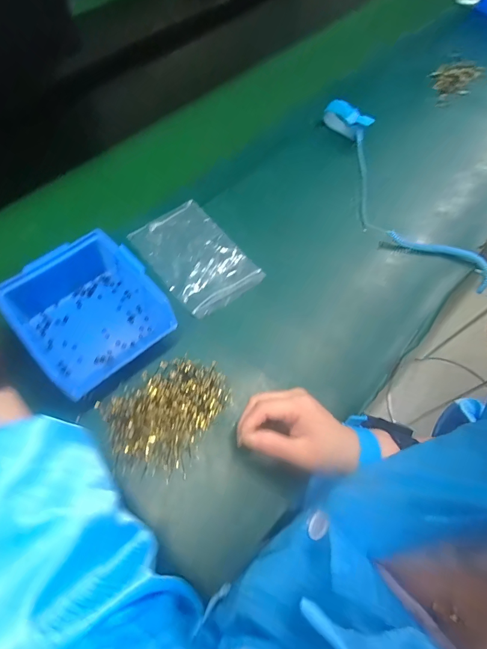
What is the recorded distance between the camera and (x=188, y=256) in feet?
1.48

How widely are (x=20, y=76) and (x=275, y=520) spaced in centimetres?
95.0

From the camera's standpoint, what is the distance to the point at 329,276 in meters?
0.53

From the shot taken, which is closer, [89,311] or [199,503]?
[199,503]

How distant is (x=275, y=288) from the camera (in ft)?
1.81

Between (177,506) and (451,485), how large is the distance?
8.74 inches

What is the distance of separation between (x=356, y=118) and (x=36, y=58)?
0.66 metres

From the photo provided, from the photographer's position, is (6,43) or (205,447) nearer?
(205,447)

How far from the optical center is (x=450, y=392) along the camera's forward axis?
3.904ft

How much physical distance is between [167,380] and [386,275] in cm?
32.9

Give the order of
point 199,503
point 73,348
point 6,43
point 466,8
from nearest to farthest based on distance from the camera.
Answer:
point 199,503, point 73,348, point 6,43, point 466,8

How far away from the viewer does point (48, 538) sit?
0.18 metres

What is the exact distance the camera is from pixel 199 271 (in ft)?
1.45

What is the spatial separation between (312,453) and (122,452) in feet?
0.57

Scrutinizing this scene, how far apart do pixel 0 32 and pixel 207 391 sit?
851 mm

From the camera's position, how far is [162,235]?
45.8cm

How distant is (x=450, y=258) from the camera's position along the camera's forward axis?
495mm

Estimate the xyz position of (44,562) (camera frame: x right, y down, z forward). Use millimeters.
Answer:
(-102, 121, 175)

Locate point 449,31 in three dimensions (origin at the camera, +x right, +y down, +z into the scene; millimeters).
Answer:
(394, -566, 770)

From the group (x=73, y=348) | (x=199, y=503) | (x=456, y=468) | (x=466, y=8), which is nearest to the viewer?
(x=456, y=468)

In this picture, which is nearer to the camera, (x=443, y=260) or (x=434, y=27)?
(x=443, y=260)

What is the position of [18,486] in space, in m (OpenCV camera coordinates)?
(-0.121, 0.087, 0.186)

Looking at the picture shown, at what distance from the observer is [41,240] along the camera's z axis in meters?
0.50
